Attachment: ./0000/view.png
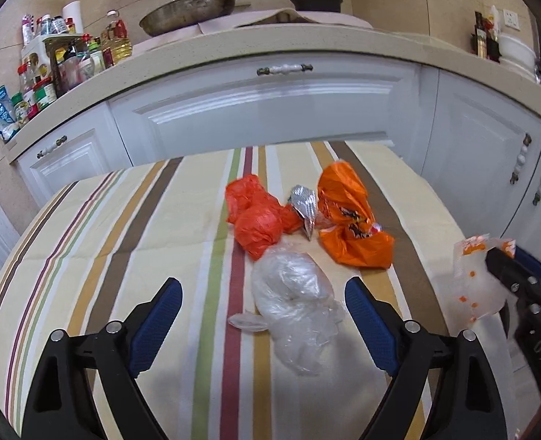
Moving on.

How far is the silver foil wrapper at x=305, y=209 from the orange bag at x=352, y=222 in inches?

about 1.9 in

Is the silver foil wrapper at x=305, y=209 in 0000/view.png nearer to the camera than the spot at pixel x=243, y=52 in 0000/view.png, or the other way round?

the silver foil wrapper at x=305, y=209 in 0000/view.png

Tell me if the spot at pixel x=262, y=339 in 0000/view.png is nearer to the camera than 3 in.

no

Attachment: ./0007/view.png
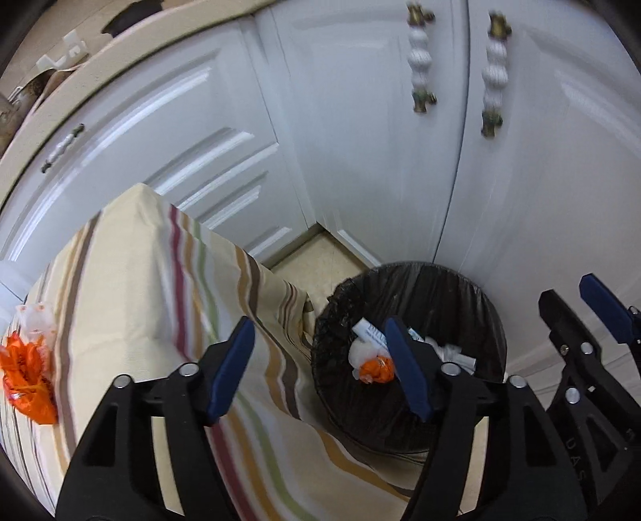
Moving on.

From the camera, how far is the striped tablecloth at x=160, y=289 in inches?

about 5.7 in

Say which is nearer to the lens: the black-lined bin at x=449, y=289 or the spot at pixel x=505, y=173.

the spot at pixel x=505, y=173

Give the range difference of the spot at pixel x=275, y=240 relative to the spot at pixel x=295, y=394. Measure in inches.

about 18.3 in

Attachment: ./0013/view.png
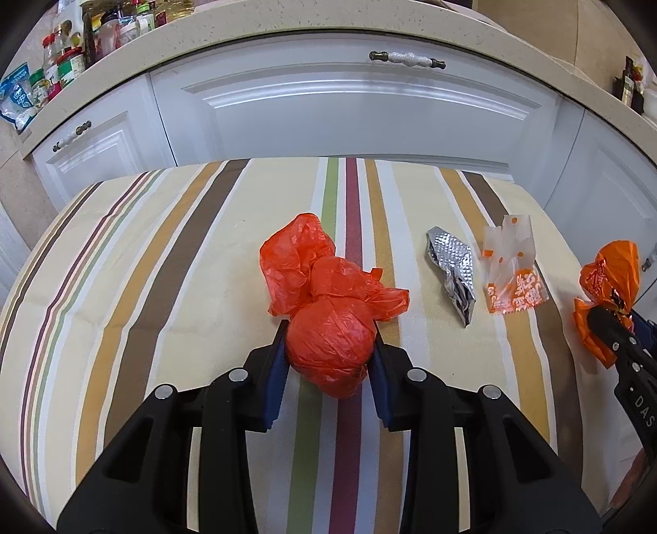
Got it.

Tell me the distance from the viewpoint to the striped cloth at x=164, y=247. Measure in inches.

about 7.5 in

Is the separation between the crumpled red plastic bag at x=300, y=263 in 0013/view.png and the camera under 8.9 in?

yes

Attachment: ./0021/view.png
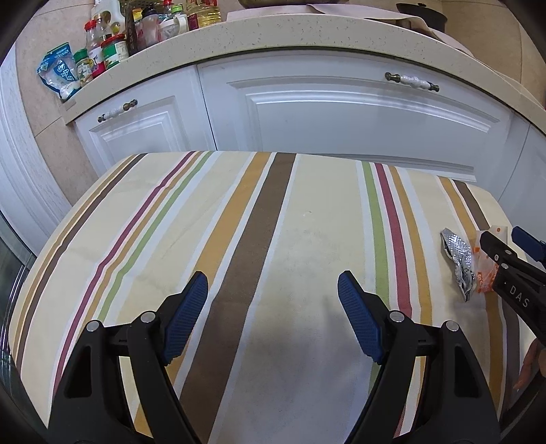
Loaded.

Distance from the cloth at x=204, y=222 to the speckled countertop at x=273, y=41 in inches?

about 11.5 in

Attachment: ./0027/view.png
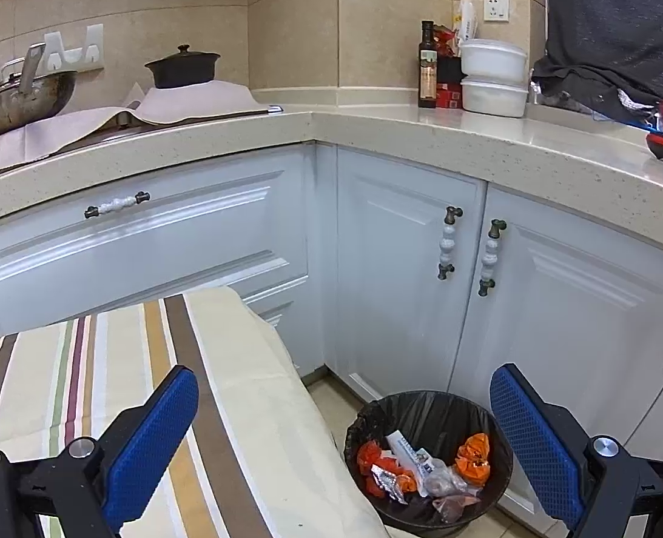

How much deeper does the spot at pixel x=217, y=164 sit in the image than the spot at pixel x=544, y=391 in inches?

about 6.1 in

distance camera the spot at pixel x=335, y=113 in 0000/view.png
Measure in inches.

about 19.7 in

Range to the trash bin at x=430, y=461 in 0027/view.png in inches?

about 22.7 in

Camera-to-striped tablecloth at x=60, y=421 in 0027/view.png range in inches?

about 11.6 in

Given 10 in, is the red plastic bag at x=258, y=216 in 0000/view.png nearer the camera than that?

yes

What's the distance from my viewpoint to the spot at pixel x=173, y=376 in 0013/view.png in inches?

about 4.7 in

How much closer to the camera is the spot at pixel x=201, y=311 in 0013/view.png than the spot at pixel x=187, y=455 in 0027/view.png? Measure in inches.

5.2 in

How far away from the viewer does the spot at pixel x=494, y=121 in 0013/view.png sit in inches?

about 14.0 in

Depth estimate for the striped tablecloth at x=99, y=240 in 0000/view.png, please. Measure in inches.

about 9.4 in

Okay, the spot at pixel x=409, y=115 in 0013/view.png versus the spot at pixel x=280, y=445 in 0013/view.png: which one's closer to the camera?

the spot at pixel x=280, y=445 in 0013/view.png

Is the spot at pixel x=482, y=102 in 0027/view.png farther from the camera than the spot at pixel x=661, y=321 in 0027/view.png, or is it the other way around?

the spot at pixel x=482, y=102 in 0027/view.png

